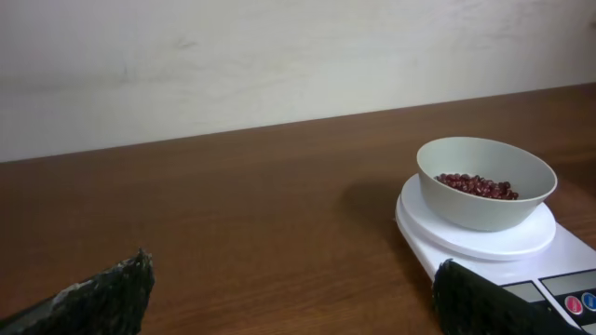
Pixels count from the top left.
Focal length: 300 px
<question>How far forward is the bowl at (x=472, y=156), measured from the fingertips along where the gripper points? Give it in mm.</question>
<answer>Approximately 244 mm.</answer>
<question>In 3D, how far are the fingertips from the scale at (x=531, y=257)? Give it in mm.</question>
<answer>Approximately 277 mm.</answer>
<question>Sideways distance, fingertips to the bowl? Give it in mm.</question>
<answer>199 mm to the right.</answer>
